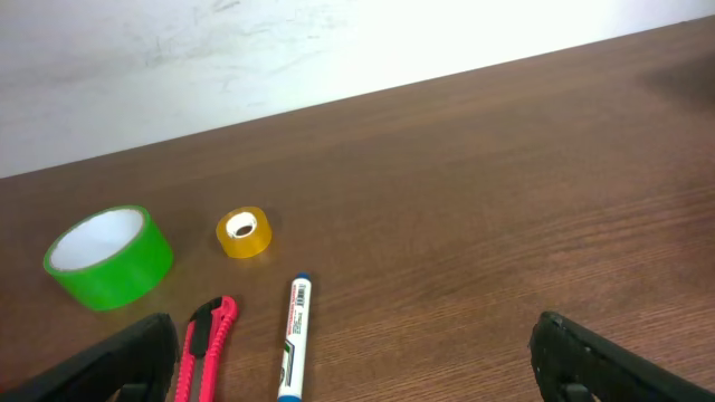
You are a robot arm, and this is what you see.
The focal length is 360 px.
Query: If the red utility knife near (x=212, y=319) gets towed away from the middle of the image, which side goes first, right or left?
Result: Left.
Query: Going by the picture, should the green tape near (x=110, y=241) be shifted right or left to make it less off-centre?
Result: Right.
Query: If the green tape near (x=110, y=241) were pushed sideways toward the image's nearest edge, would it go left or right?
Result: Left.
